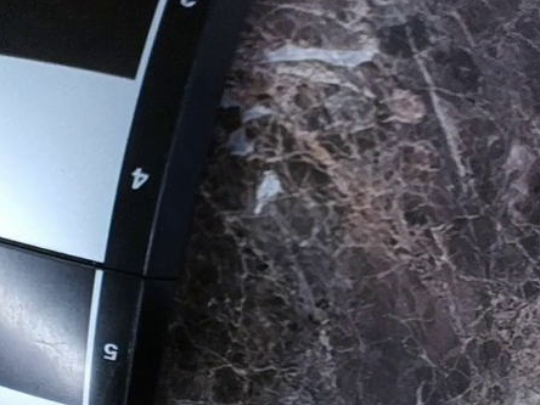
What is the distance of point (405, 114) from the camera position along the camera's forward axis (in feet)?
0.290

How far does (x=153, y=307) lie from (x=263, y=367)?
0.037 m

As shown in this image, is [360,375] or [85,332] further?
[360,375]

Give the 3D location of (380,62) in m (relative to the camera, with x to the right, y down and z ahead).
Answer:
(0.024, -0.031, 0.086)

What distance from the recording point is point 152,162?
67 mm

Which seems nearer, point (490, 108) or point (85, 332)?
point (85, 332)

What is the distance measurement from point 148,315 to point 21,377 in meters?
0.033

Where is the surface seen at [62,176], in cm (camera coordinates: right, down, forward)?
(-3.5, -0.5, 6.5)

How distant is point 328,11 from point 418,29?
0.070 ft

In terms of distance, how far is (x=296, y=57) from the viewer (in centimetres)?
8.3

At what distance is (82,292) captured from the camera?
69mm

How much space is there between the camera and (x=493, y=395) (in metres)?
0.108

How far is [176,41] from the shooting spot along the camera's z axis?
6.4 centimetres

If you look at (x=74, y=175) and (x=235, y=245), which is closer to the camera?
(x=74, y=175)

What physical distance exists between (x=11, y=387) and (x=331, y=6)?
0.343 ft

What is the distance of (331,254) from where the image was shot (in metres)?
0.092

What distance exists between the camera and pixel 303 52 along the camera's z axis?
8.3 centimetres

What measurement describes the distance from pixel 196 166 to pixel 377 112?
42mm

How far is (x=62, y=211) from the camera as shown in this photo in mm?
66

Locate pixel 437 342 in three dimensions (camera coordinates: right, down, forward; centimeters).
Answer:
(4.5, 3.7, 10.1)
